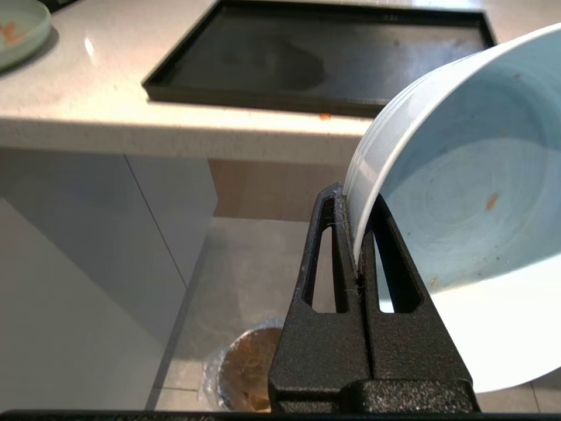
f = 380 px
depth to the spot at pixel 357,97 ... 373 millimeters.
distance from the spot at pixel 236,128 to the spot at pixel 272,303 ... 864 millimeters.
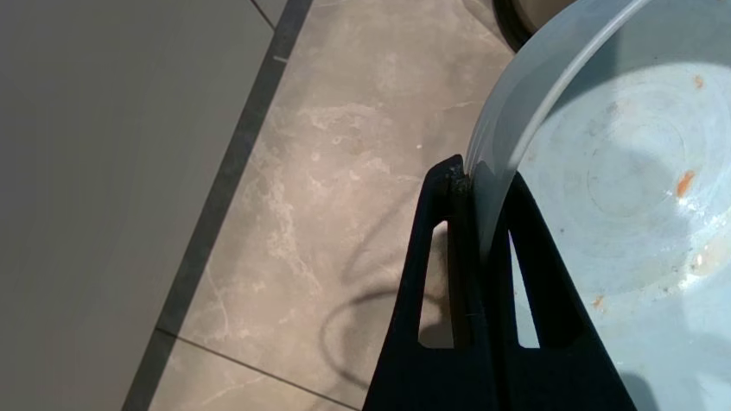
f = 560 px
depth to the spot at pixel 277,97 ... 711 millimeters.
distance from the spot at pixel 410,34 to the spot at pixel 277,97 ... 181 millimeters.
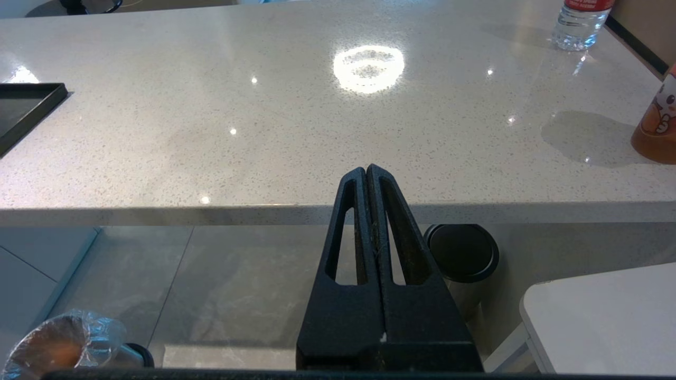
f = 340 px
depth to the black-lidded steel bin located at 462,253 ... 894 millimeters.
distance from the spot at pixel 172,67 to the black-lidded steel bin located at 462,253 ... 790 millimeters.
